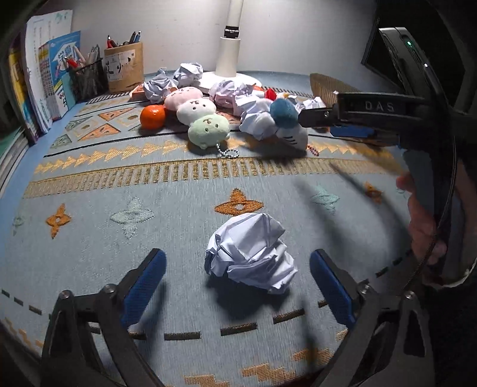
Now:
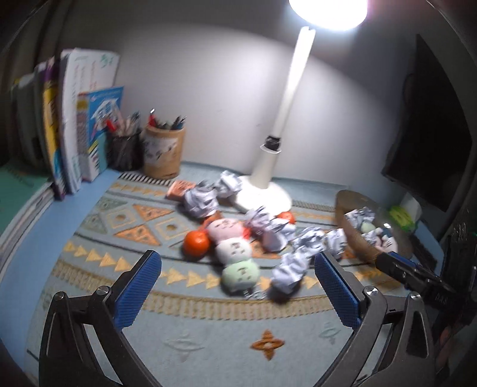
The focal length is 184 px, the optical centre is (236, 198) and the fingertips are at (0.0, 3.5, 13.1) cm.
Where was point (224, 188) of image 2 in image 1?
[184, 74]
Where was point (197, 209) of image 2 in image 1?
[157, 93]
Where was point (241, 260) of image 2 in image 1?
[204, 114]
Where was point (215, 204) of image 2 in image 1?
[174, 85]
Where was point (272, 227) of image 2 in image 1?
[238, 91]
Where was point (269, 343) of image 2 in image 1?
[240, 205]
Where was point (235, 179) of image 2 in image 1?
[195, 65]
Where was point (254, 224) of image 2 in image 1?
[219, 95]
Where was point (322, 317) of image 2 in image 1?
[310, 179]
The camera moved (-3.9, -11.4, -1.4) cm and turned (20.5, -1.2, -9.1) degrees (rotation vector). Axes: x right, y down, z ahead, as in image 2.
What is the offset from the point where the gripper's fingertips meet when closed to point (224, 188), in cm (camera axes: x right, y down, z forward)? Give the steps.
Same point in image 1: (184, 74)
Lens distortion: too large to triangulate
Depth ~ 35.8 cm
Right of the camera = (x - centre x) * depth / focal length = (224 - 236) * 35.8 / 184 = -2.3 cm
Down from the camera = (y - centre y) * depth / focal length = (188 - 198) * 35.8 / 184 = -1.9 cm
Offset = (right, down, depth) - fingertips = (-2.3, -1.9, 35.8) - (0.0, 3.5, 13.1) = (-2.3, -5.4, 22.7) cm
Would closing now pinch that exact spot? no
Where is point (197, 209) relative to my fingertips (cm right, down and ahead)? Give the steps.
Same point in image 1: (157, 93)
Lens distortion: too large to triangulate
Depth ~ 31.6 cm
Right of the camera ~ -6.8 cm
Down from the camera ~ 2.0 cm
Offset = (right, down, depth) - fingertips = (-6.8, 2.0, 31.6) - (0.0, 3.5, 13.1) = (-6.8, -1.5, 18.5) cm
Would closing now pinch that exact spot? no
